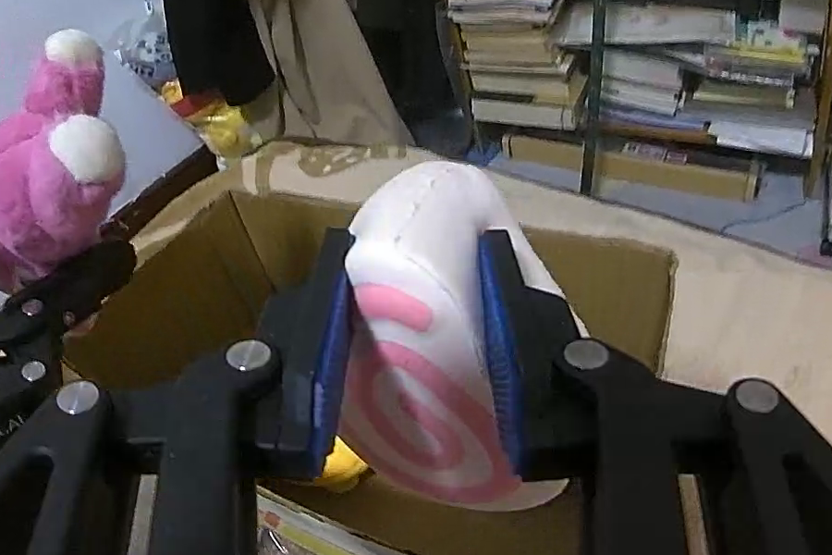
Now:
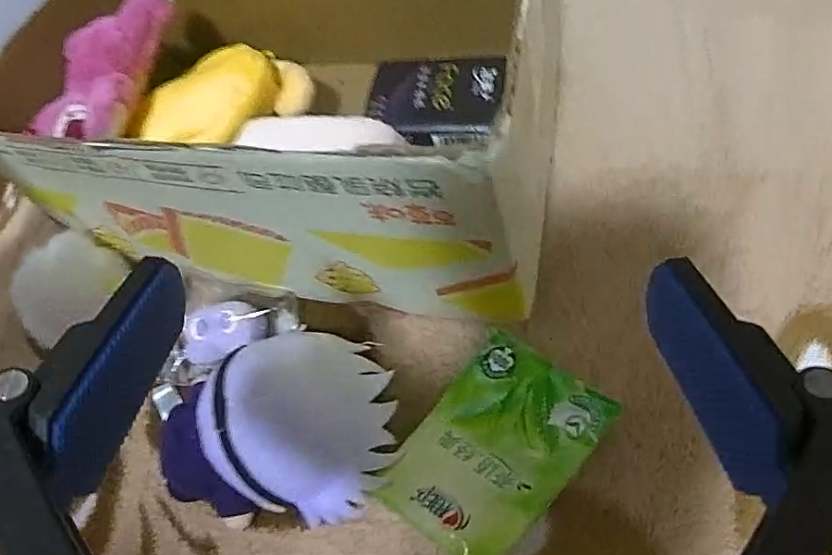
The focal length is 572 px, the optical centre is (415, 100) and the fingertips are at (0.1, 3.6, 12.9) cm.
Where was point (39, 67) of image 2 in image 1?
[146, 325]
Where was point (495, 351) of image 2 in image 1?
out of view
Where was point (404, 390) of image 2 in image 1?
out of view
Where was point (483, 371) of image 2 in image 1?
out of view
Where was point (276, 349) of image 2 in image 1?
out of view
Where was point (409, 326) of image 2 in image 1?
out of view
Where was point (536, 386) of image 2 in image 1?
out of view
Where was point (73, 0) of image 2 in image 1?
[189, 247]
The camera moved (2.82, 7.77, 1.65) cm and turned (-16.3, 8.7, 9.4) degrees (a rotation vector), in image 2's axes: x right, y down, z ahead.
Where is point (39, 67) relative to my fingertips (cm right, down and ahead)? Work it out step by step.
In image 1: (146, 325)
Lens distortion: too large to triangulate
Depth ≈ 24.7 cm
Right of the camera ≈ -19.3 cm
Down from the camera ≈ -1.7 cm
Offset = (right, down, depth) − fingertips = (-19.3, -1.7, 24.7) − (0.1, 3.6, 12.9) = (-19.4, -5.3, 11.8) cm
Would the fingertips close on that exact spot? no
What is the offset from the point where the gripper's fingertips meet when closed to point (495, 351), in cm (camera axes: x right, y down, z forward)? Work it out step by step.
In image 1: out of view, so can't triangulate
Depth ≈ 17.9 cm
Right of the camera ≈ 2.7 cm
Down from the camera ≈ 8.5 cm
Offset = (right, down, depth) − fingertips = (2.7, 8.5, 17.9) − (0.1, 3.6, 12.9) = (2.6, 4.9, 5.0) cm
Would the fingertips close on that exact spot? no
